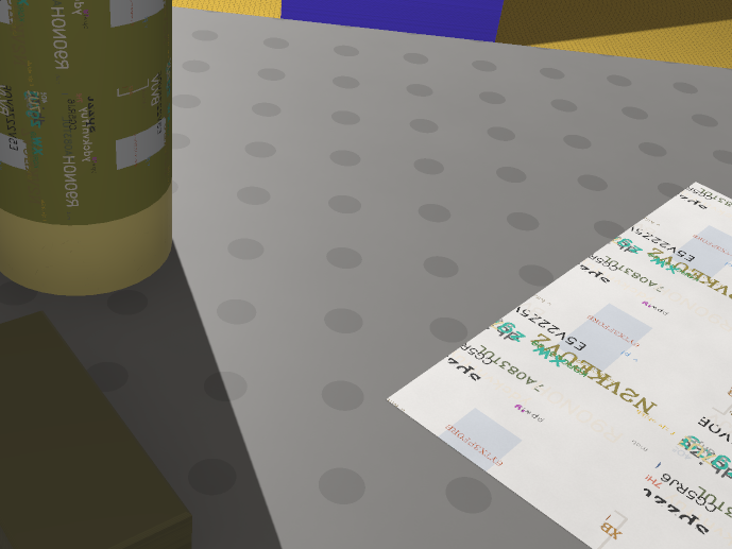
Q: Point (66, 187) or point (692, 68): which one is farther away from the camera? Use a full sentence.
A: Of point (66, 187) and point (692, 68), the more distant from the viewpoint is point (692, 68).
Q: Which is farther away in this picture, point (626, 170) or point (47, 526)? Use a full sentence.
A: Between point (626, 170) and point (47, 526), the object deeper in the scene is point (626, 170).
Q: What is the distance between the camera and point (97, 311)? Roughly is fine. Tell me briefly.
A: Point (97, 311) has a depth from the camera of 18 in.
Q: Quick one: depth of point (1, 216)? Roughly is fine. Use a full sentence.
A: From the look of it, point (1, 216) is 17 in from the camera.
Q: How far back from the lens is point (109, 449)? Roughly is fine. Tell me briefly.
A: Point (109, 449) has a depth from the camera of 14 in.
